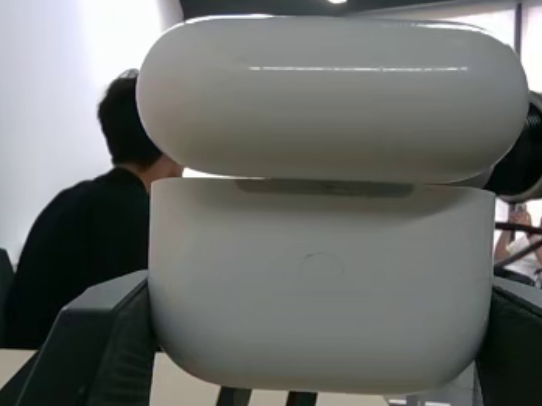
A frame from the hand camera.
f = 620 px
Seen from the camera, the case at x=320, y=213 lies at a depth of 3.4 inches.
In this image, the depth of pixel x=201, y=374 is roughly 3.5 inches.
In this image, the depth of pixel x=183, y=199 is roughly 3.5 inches.
